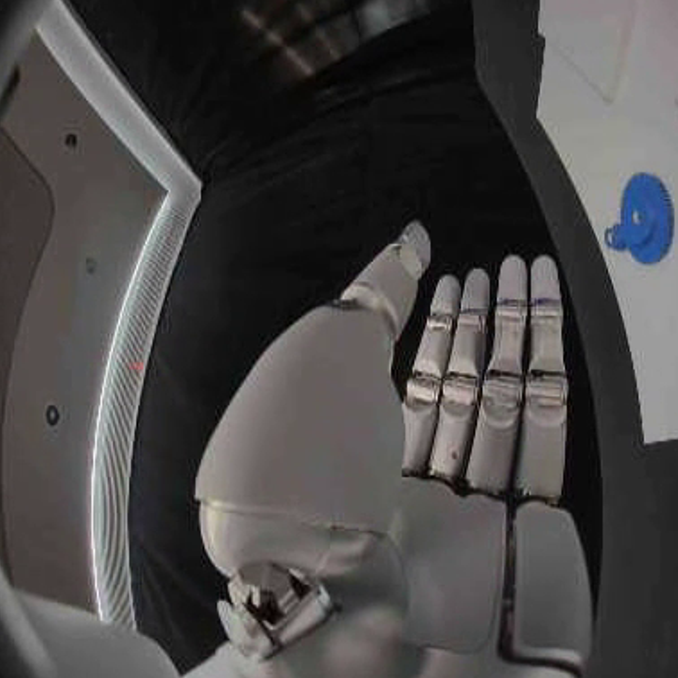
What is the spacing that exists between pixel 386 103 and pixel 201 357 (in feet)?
4.268

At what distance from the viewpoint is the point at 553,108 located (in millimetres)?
182

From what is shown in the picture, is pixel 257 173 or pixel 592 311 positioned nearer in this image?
pixel 592 311

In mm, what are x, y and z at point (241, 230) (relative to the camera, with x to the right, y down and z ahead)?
(-507, -435, 1154)

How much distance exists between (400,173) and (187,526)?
1492 mm

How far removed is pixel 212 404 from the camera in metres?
0.950

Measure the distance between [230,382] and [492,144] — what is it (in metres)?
1.243

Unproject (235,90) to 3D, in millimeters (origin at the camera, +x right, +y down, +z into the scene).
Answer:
(-652, -1144, 1089)

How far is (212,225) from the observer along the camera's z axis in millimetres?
1334

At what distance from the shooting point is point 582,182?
0.551 feet

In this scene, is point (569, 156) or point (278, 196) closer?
point (569, 156)

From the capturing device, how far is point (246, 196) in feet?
4.030

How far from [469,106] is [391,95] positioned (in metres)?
0.395

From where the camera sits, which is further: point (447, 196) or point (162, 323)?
point (162, 323)

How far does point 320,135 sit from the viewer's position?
1.083 meters

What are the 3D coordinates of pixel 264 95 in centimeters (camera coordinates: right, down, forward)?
(-47.1, -110.3, 111.3)

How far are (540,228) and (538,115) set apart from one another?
16.98 inches

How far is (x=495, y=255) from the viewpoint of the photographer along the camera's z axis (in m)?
0.579

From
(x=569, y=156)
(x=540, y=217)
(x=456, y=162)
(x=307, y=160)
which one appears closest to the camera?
(x=569, y=156)

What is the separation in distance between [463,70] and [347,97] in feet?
1.978

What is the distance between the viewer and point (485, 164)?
2.167ft

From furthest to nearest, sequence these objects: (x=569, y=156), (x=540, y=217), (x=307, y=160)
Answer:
(x=307, y=160)
(x=540, y=217)
(x=569, y=156)

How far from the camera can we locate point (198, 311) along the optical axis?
1.163 m
